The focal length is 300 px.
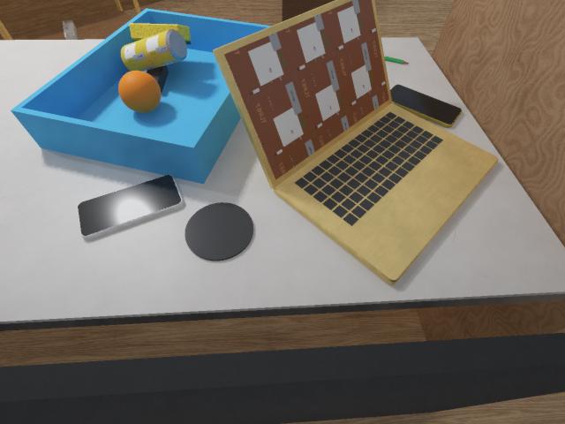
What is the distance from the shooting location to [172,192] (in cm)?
45.9

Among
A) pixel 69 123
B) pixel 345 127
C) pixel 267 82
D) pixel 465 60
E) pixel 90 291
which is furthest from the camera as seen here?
pixel 465 60

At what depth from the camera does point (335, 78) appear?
1.625 feet

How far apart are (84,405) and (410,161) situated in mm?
507

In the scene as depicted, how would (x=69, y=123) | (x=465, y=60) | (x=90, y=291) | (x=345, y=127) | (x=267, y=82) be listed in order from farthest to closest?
(x=465, y=60)
(x=345, y=127)
(x=69, y=123)
(x=267, y=82)
(x=90, y=291)

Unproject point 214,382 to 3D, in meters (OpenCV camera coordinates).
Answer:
(-0.044, 0.110, 0.195)

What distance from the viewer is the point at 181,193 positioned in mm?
468

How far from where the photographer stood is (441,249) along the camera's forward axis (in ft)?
1.374

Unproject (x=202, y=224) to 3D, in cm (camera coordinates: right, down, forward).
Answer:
(-11.3, 1.8, 43.0)

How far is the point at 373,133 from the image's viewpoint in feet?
1.784

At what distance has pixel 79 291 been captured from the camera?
0.373 m

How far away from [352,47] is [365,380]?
19.44 inches

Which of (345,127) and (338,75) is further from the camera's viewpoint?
(345,127)

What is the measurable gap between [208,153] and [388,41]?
0.604m

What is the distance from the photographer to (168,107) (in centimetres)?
59.2

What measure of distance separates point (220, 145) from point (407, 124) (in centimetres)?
34.1

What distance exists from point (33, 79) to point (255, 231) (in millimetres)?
620

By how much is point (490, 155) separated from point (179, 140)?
0.506 metres

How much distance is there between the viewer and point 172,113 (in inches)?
22.88

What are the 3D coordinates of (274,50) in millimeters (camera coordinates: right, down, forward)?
(-10, -221, 417)

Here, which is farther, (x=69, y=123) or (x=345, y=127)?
(x=345, y=127)

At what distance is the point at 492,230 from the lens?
0.440 m

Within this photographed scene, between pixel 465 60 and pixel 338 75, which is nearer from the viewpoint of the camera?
pixel 338 75
